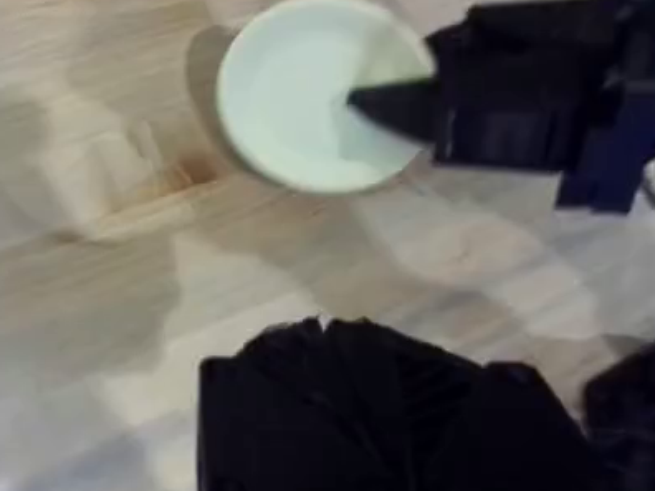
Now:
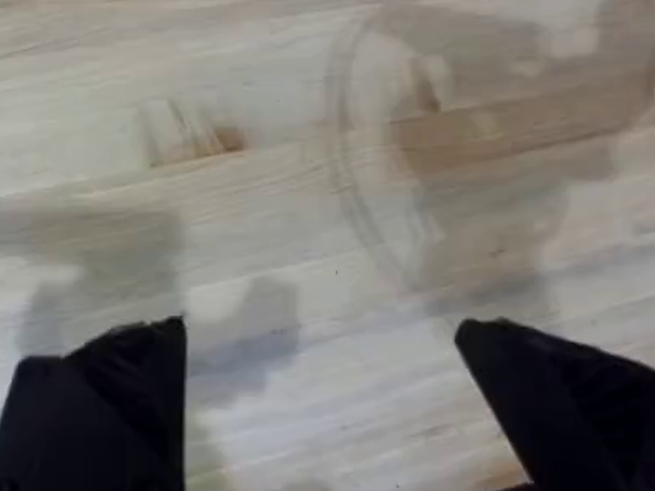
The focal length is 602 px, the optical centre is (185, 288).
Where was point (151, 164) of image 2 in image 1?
[111, 209]
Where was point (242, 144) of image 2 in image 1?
[212, 173]
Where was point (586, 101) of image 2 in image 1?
hidden
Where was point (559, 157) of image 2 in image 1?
hidden
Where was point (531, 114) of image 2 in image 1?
hidden
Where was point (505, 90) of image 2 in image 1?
hidden
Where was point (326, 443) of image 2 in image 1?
hidden
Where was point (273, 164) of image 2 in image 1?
[248, 192]
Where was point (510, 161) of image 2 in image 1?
hidden
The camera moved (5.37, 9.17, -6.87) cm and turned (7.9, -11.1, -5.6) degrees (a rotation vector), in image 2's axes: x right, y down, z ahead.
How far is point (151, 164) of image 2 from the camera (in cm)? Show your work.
Same point in image 1: (111, 209)
Lens distortion: small
Without the rotation = (111, 209) rotated by (-7.9, 11.1, 5.6) degrees = (232, 292)
Shift in y = 292 - 164 = 128 px
Pixels from centre = 292 - 288 = 4 px
Depth = (focal length × move down - pixels from centre × move ahead) / shift = (602 × 9.17 - 4 × (-6.87)) / 128 = (5520.34 - (-27.48)) / 128 = 5547.82 / 128 = 43.3 cm
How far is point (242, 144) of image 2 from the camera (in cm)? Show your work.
Same point in image 1: (212, 173)
Lens distortion: small
Without the rotation = (212, 173) rotated by (-7.9, 11.1, 5.6) degrees = (337, 264)
Shift in y = 264 - 144 = 120 px
Pixels from centre = 264 - 288 = -24 px
Depth = (focal length × move down - pixels from centre × move ahead) / shift = (602 × 9.17 - (-24) × (-6.87)) / 120 = (5520.34 - 164.88) / 120 = 5355.46 / 120 = 44.6 cm
